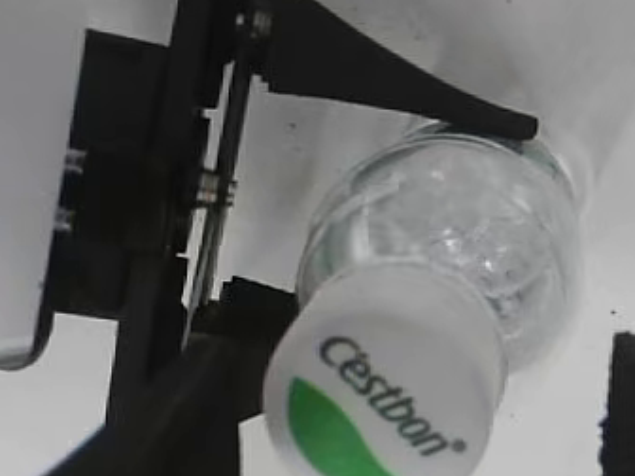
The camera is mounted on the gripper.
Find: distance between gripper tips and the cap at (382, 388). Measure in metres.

That's about 0.006m.

